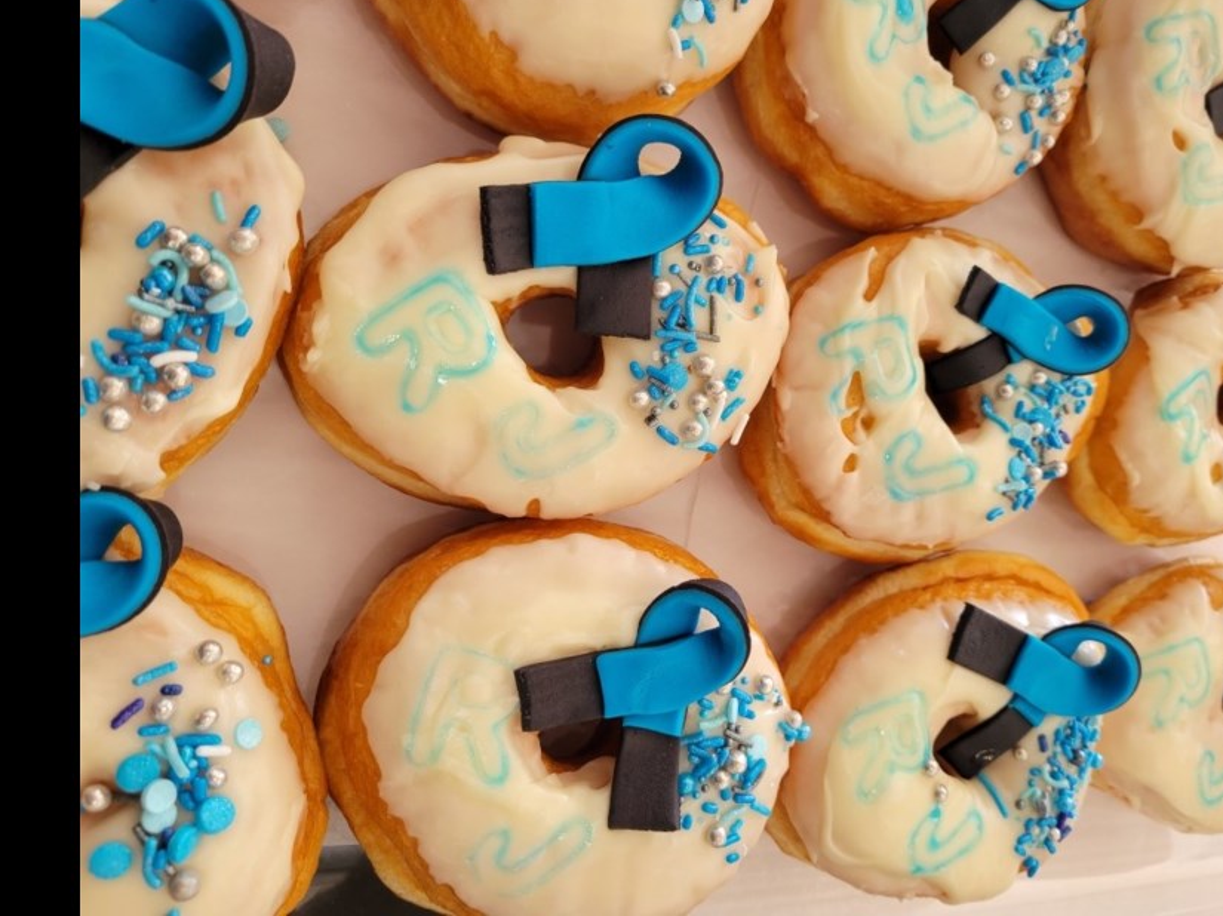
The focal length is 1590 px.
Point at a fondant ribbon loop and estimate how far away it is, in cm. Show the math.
Location: (645, 692)
Endpoints: (610, 826), (722, 583)
Size in pixels = √((722 − 610)² + (826 − 583)²) = 268 px
True size ≈ 5.2 cm
Distance from the camera = focal length × true size ÷ size in pixels = 1590 × 5.2 ÷ 268 = 30.9 cm
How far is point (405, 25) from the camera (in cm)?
32.1
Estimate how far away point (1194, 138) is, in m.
0.391
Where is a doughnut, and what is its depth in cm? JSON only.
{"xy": [177, 233], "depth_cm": 27.3}
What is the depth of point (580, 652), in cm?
31.2
